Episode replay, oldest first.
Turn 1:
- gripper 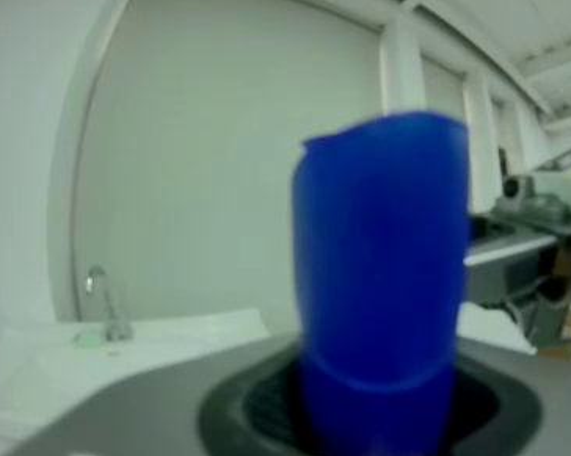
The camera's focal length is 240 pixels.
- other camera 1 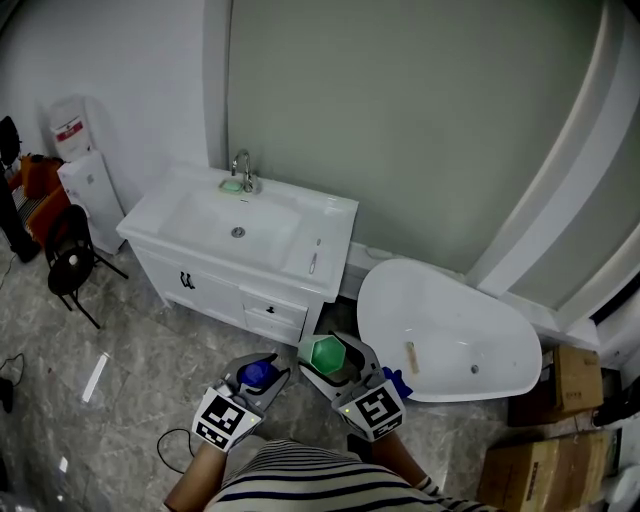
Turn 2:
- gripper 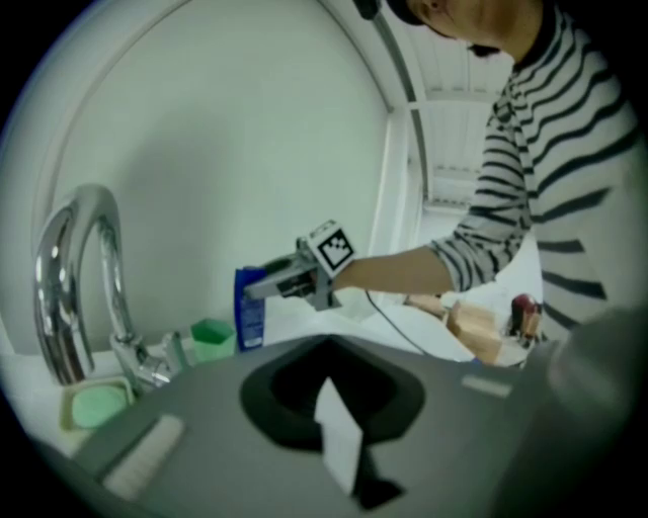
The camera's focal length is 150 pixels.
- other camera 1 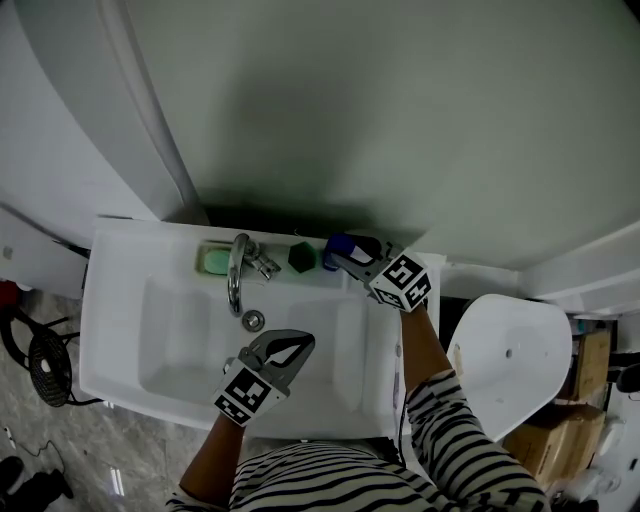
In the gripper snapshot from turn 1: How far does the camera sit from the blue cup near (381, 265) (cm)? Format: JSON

{"estimate_cm": 5.5}

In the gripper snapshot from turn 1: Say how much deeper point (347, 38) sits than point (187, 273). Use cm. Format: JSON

{"estimate_cm": 18.6}

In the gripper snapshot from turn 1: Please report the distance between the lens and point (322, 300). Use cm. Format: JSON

{"estimate_cm": 6.4}

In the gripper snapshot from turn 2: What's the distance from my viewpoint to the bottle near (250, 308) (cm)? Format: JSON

{"estimate_cm": 23.6}

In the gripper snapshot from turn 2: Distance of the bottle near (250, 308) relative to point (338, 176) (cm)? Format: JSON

{"estimate_cm": 72.0}

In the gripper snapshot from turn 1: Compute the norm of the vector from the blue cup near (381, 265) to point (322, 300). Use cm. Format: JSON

{"estimate_cm": 2.0}

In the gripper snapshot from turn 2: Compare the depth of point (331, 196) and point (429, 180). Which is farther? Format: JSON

{"estimate": "point (429, 180)"}

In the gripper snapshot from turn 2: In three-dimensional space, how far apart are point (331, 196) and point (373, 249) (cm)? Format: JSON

{"estimate_cm": 66.5}

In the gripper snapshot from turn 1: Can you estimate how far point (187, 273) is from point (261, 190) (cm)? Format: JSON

{"estimate_cm": 46.8}

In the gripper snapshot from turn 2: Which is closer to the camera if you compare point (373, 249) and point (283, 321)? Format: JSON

{"estimate": "point (283, 321)"}

